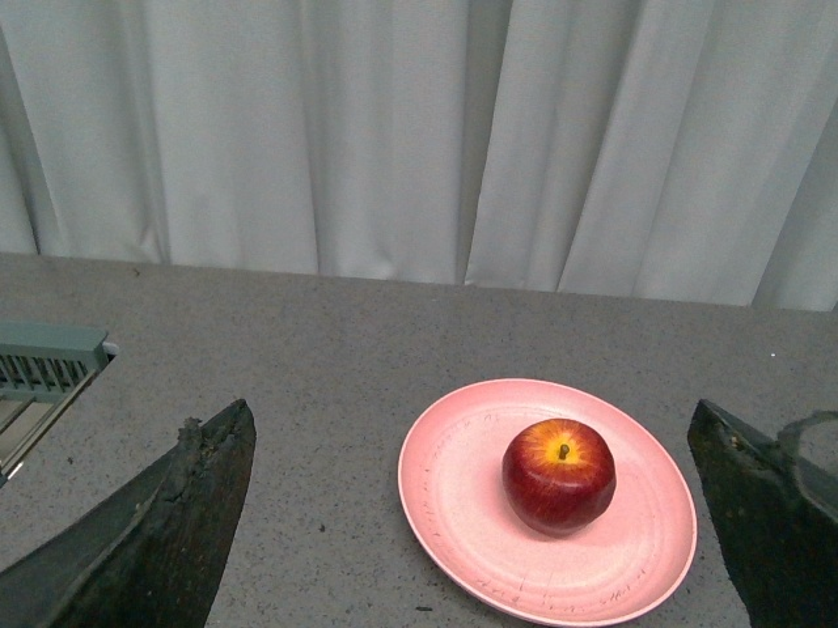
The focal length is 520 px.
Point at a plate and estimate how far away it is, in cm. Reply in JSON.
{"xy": [600, 576], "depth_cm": 36.4}
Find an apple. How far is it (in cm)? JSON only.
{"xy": [559, 478], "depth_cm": 35.5}
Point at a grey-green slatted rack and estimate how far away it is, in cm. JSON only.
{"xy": [47, 360], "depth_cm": 57.5}
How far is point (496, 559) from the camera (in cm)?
37.3
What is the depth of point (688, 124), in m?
0.590
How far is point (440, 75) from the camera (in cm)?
56.7
